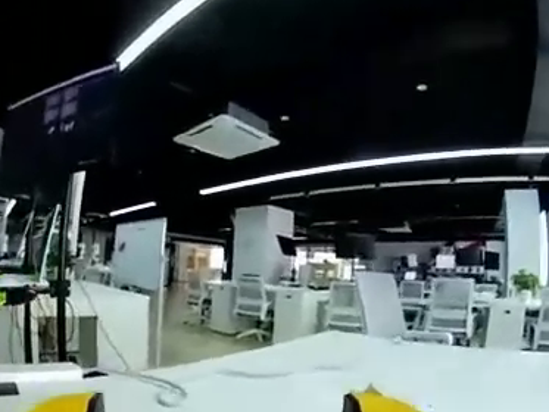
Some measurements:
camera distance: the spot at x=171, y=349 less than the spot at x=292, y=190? yes
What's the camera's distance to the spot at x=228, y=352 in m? 3.22
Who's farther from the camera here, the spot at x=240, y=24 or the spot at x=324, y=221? spot at x=324, y=221
